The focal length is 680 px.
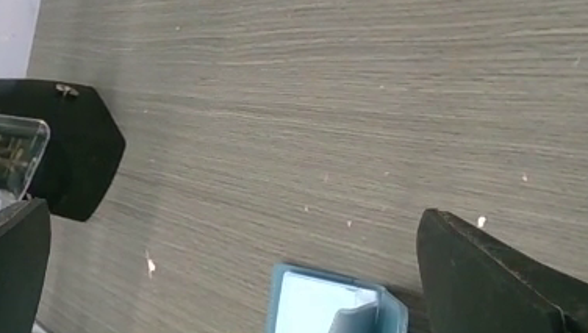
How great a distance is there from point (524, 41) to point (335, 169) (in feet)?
0.414

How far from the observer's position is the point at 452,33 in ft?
1.156

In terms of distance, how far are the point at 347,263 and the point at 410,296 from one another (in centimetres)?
4.5

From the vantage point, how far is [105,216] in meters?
0.572

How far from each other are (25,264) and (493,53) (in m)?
0.261

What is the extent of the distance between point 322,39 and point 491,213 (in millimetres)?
155

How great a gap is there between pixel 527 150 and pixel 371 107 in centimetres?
9.6

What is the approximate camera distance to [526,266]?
0.109 meters

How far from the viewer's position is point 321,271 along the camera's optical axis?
394 millimetres

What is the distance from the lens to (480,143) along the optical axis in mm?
333

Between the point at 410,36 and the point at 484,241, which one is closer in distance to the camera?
the point at 484,241

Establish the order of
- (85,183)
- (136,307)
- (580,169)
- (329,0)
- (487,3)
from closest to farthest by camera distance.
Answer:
(580,169) → (487,3) → (329,0) → (136,307) → (85,183)

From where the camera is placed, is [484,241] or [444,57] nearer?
[484,241]

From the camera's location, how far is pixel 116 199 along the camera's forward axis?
564 mm

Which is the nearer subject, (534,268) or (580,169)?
(534,268)

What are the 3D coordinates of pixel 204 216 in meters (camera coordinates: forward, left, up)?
(0.475, 0.064, -0.035)

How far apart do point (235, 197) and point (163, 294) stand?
0.103 meters

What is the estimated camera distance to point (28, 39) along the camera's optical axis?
2.601 ft

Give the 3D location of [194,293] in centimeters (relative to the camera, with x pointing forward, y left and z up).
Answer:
(47.2, 7.0, -8.8)

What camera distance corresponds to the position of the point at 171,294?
49.2cm

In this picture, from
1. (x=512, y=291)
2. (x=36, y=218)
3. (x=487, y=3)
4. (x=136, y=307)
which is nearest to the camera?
(x=512, y=291)

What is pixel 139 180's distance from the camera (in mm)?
542

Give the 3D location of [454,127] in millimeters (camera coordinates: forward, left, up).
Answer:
(344, -79, 20)
